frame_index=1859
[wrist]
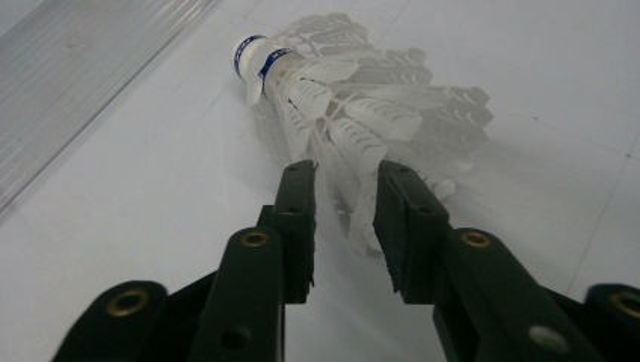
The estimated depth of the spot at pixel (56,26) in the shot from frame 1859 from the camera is 25 cm.
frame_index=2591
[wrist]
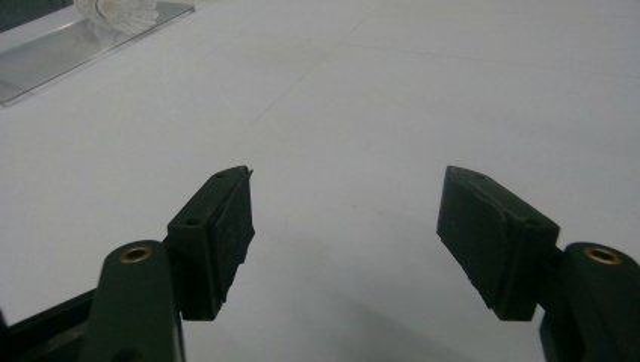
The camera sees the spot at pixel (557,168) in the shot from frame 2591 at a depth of 17 cm.
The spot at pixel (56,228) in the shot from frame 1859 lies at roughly 17 cm from the camera.
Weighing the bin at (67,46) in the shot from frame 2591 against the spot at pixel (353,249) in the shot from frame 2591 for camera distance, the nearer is the spot at pixel (353,249) in the shot from frame 2591.
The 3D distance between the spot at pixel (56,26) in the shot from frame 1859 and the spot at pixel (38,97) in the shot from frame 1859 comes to 7 cm.
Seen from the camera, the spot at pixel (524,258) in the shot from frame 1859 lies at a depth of 12 cm.
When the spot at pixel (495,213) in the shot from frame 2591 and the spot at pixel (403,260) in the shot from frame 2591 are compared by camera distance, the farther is the spot at pixel (403,260) in the shot from frame 2591.
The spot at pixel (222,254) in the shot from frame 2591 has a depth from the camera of 8 cm.
